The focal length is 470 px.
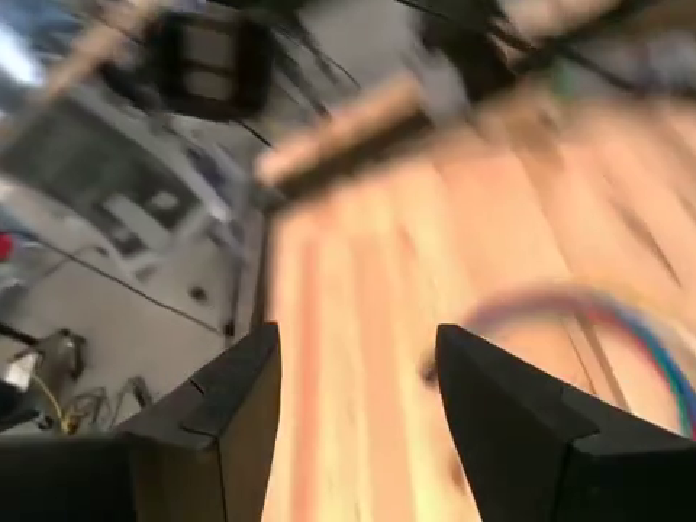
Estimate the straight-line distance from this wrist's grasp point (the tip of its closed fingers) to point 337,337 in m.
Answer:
0.438

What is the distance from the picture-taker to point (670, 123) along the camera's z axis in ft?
1.503

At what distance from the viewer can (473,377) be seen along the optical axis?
3.41 inches

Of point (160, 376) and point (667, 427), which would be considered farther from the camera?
point (160, 376)

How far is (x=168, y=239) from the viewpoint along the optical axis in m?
1.759

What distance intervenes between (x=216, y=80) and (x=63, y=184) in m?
1.723

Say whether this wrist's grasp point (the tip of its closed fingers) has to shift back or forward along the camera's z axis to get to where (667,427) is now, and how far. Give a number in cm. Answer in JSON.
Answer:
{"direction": "forward", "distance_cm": 22.1}

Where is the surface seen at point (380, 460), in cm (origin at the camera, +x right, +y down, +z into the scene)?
(2.9, 18.3, 43.0)

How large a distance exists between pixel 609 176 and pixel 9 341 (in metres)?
3.616

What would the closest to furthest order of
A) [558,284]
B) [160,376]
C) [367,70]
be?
1. [558,284]
2. [160,376]
3. [367,70]

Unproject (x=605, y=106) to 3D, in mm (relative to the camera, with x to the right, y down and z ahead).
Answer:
(273, -165, 512)

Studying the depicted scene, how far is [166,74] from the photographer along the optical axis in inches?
8.52

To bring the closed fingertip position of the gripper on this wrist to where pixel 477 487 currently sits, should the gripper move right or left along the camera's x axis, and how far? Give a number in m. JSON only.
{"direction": "right", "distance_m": 0.019}

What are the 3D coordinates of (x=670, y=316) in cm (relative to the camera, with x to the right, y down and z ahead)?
(24.7, 4.3, 36.9)

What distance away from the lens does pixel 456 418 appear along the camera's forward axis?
0.095 m

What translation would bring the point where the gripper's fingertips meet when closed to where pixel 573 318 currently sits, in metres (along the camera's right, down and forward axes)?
(0.187, 0.029, 0.298)

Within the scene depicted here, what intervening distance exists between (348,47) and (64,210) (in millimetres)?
1665

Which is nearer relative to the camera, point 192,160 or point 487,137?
point 487,137

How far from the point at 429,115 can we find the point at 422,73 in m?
0.096

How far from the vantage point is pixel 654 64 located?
1.595 ft

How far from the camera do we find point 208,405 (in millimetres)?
66

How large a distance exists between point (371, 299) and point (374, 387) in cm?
10.8

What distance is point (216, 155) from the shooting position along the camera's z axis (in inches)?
73.06

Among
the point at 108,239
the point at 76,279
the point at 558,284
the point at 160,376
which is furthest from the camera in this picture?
the point at 76,279

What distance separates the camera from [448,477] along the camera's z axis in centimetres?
39.0

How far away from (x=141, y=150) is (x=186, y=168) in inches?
6.35

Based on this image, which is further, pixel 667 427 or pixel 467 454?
pixel 667 427
